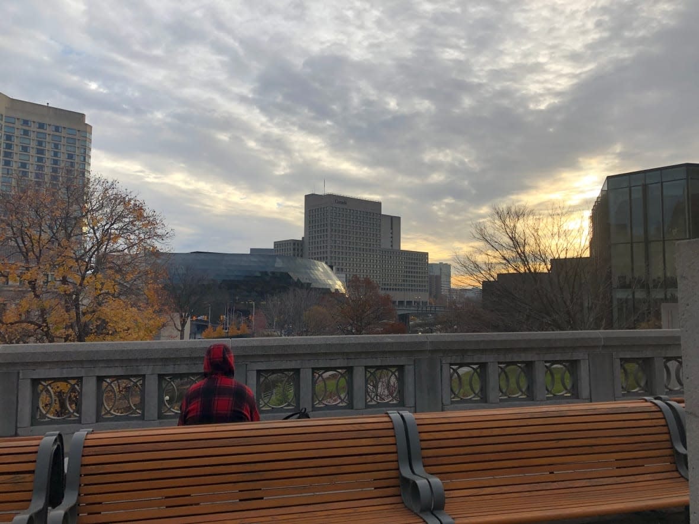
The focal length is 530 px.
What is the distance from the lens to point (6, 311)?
19.9 meters

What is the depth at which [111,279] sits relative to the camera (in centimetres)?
2139

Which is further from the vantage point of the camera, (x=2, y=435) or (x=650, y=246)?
(x=650, y=246)

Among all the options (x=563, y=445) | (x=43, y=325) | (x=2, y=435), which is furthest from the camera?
(x=43, y=325)

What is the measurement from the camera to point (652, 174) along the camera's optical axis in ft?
106

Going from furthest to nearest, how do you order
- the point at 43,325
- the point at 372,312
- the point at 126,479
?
the point at 372,312, the point at 43,325, the point at 126,479

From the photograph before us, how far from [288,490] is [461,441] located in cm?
120

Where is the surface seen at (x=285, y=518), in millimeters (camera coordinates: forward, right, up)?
(3090, -373, -1504)

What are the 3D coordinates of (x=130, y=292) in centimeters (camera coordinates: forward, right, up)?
(2258, -936, -129)

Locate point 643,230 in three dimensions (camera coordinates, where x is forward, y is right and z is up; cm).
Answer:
(3216, 1787, 195)

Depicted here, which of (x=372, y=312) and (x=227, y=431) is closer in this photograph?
(x=227, y=431)

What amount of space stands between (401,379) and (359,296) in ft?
173

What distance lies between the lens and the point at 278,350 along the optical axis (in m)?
5.47

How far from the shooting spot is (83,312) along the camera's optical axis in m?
20.7

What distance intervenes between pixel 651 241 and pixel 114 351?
33511 mm

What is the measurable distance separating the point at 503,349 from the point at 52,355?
4721 millimetres

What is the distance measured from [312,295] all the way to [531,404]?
221ft

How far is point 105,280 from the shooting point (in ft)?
68.2

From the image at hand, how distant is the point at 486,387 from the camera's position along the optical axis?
612 centimetres

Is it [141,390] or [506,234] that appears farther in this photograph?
[506,234]

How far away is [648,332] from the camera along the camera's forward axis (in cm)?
664

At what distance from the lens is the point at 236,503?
10.2ft

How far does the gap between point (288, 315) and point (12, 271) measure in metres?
43.9
